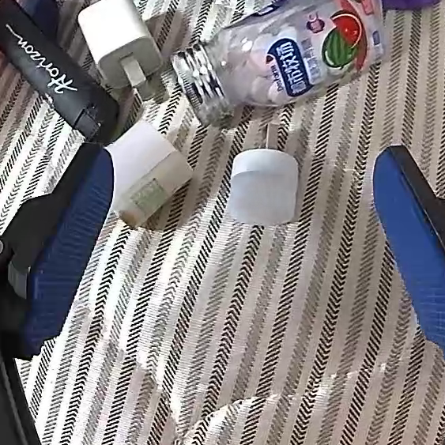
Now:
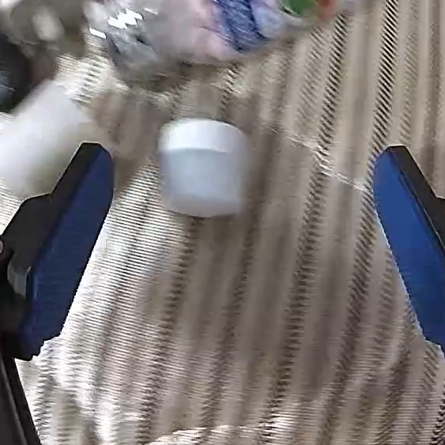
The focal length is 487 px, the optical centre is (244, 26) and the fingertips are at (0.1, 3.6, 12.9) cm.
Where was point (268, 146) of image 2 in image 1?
[314, 170]
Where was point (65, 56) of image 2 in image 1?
[149, 99]
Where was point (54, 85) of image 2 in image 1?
[140, 123]
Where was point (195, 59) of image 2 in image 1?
[257, 102]
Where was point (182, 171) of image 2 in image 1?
[245, 190]
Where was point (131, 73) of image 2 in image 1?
[204, 113]
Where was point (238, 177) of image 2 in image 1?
[289, 194]
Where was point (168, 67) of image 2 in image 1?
[235, 108]
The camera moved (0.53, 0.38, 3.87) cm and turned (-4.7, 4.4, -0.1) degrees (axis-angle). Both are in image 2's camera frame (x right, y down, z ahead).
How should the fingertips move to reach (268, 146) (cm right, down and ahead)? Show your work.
Match in image 1: (314, 170)
Lens distortion: too large to triangulate
Depth ~ 14.1 cm
Right of the camera = (x - centre x) * depth / focal length = (268 - 244) * 14.1 / 487 = 0.7 cm
Down from the camera = (y - centre y) * depth / focal length = (146 - 26) * 14.1 / 487 = 3.5 cm
Offset = (right, down, depth) - fingertips = (0.7, 3.5, 14.1) - (0.1, 3.6, 12.9) = (0.6, -0.1, 1.2) cm
Between the fingers? maybe
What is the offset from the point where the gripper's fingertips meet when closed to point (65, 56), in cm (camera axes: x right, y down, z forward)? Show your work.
Match in image 1: (149, 99)
Lens distortion: too large to triangulate
Depth ~ 16.1 cm
Right of the camera ~ -6.2 cm
Down from the camera ~ 1.1 cm
Offset = (right, down, depth) - fingertips = (-6.2, 1.1, 16.1) - (0.1, 3.6, 12.9) = (-6.3, -2.5, 3.2) cm
Between the fingers? no
